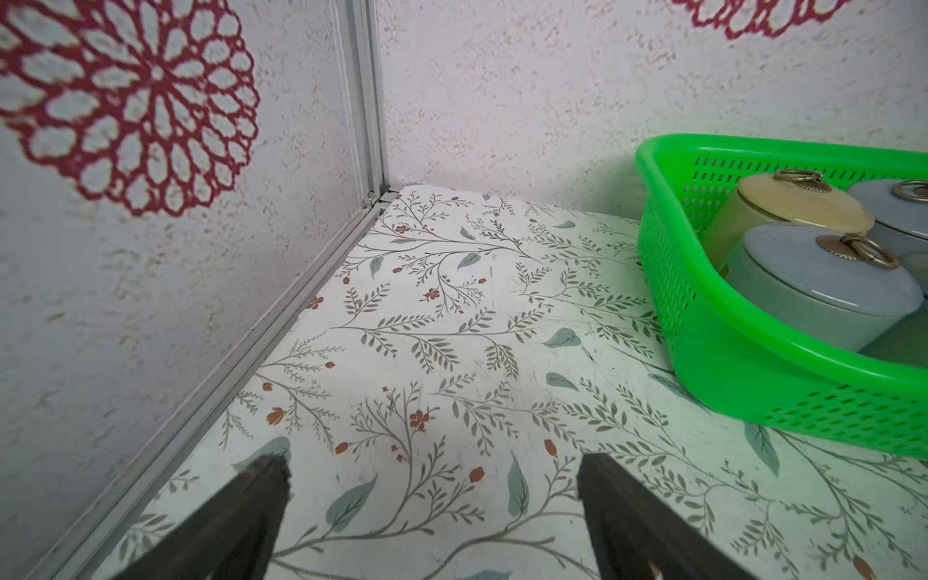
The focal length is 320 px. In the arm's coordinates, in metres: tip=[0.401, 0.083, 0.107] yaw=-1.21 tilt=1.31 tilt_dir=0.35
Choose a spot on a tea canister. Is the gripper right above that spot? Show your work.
Tea canister: pixel (794, 196)
Where the gripper would land: (438, 556)
Gap right in the image ≈ 0.247 m
Gap up in the image ≈ 0.169 m
Image right, in the arm's axes = (cos(yaw), sin(yaw)) = (cos(-1.21), sin(-1.21)) = (0.353, -0.936)
Image up, in the arm's axes = (-sin(yaw), cos(yaw)) = (0.936, 0.353)
Move = gap right * image right + gap up * image up = 0.247 * (0.353, -0.936) + 0.169 * (0.936, 0.353) = (0.245, -0.172) m
Target = tip + move = (0.401, 0.083) + (0.245, -0.172) = (0.646, -0.089) m
Length of the move = sqrt(0.245^2 + (-0.172)^2) = 0.299 m
Lined up (within 0.02 m)? 0.299 >= 0.02, so no
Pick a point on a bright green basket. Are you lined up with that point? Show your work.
Bright green basket: pixel (768, 375)
Where the gripper would land: (438, 556)
Gap right in the image ≈ 0.176 m
Gap up in the image ≈ 0.061 m
Image right, in the arm's axes = (cos(yaw), sin(yaw)) = (cos(-1.21), sin(-1.21)) = (0.353, -0.936)
Image up, in the arm's axes = (-sin(yaw), cos(yaw)) = (0.936, 0.353)
Move = gap right * image right + gap up * image up = 0.176 * (0.353, -0.936) + 0.061 * (0.936, 0.353) = (0.119, -0.143) m
Target = tip + move = (0.401, 0.083) + (0.119, -0.143) = (0.520, -0.060) m
Length of the move = sqrt(0.119^2 + (-0.143)^2) = 0.186 m
Lined up (within 0.02 m)? 0.186 >= 0.02, so no
